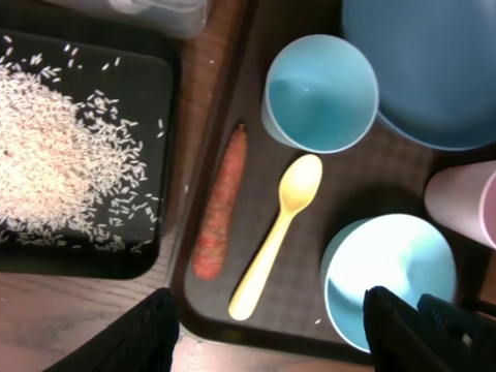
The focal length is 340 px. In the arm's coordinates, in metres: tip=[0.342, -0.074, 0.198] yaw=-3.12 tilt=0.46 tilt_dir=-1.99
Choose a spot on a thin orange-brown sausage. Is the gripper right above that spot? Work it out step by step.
Thin orange-brown sausage: pixel (211, 246)
Spot straight below the gripper: (221, 217)
Error right in the image ~ -0.007 m
Error up in the image ~ -0.023 m
Image right, in the arm's axes = (cos(yaw), sin(yaw)) = (cos(-3.12), sin(-3.12)) = (-1.000, -0.022)
Image up, in the arm's axes = (-sin(yaw), cos(yaw)) = (0.022, -1.000)
Move = error right * image right + error up * image up = -0.007 * (-1.000, -0.022) + (-0.023) * (0.022, -1.000) = (0.006, 0.023) m
Target = tip + move = (0.342, -0.074) + (0.006, 0.023) = (0.348, -0.051) m
Distance to move = sqrt(0.006**2 + 0.023**2) = 0.024 m
Lined up (within 0.02 m)? 0.024 >= 0.02, so no
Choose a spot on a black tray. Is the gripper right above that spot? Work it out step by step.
Black tray: pixel (140, 83)
Spot straight below the gripper: (221, 217)
Error right in the image ~ -0.066 m
Error up in the image ~ 0.110 m
Image right, in the arm's axes = (cos(yaw), sin(yaw)) = (cos(-3.12), sin(-3.12)) = (-1.000, -0.022)
Image up, in the arm's axes = (-sin(yaw), cos(yaw)) = (0.022, -1.000)
Move = error right * image right + error up * image up = -0.066 * (-1.000, -0.022) + 0.110 * (0.022, -1.000) = (0.068, -0.109) m
Target = tip + move = (0.342, -0.074) + (0.068, -0.109) = (0.410, -0.183) m
Distance to move = sqrt(0.068**2 + (-0.109)**2) = 0.128 m
Lined up (within 0.02 m)? 0.128 >= 0.02, so no
